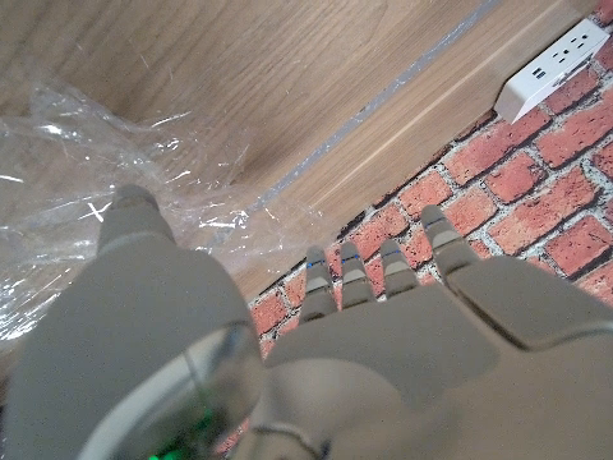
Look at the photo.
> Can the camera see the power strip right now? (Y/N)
Y.
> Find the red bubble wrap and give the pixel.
Not visible.
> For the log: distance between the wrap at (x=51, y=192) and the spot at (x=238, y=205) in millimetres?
152
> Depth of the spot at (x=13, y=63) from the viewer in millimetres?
131
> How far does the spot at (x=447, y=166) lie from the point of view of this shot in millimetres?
533
